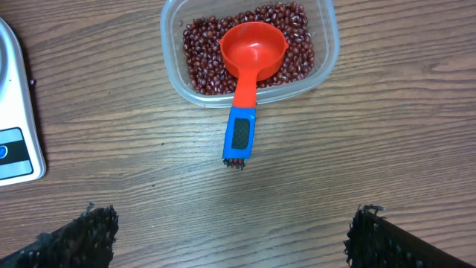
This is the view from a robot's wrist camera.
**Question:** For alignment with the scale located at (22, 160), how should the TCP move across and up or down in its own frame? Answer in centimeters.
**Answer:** Left by 24.8 cm / down by 7.2 cm.

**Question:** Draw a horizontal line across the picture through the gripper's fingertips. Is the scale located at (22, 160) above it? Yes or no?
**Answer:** Yes.

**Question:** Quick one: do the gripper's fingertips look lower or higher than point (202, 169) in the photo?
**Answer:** Lower.

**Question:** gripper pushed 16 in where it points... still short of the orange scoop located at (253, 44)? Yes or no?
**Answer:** No.

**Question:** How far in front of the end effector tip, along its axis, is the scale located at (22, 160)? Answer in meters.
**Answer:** About 0.164 m.

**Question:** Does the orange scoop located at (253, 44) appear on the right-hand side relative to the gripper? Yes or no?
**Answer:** Yes.

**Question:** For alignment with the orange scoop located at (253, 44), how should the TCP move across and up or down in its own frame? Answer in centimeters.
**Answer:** Right by 1.8 cm / up by 5.0 cm.

